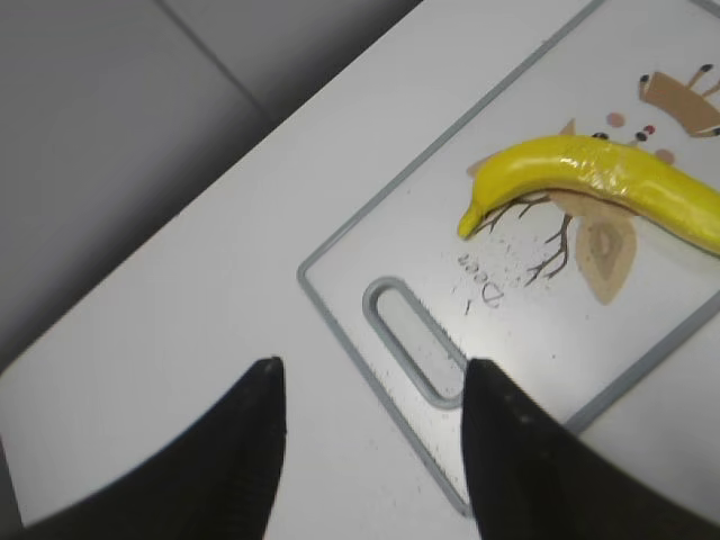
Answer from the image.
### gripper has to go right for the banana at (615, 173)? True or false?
True

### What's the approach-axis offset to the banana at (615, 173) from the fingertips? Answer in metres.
About 0.252 metres

